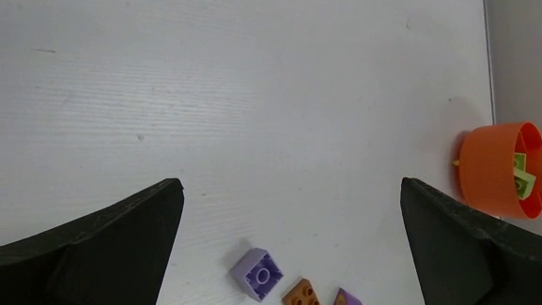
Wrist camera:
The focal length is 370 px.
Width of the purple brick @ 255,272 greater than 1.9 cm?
yes
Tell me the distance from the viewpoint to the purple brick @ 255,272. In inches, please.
12.3 in
